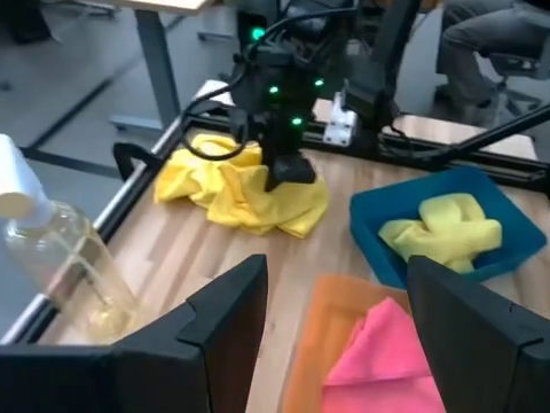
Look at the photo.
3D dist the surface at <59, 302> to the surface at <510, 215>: 63.3 cm
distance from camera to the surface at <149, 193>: 68.2 cm
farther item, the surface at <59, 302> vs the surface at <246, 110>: the surface at <246, 110>
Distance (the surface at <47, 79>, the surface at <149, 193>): 254.9 cm
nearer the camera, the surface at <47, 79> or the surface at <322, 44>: the surface at <322, 44>
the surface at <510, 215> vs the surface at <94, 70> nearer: the surface at <510, 215>
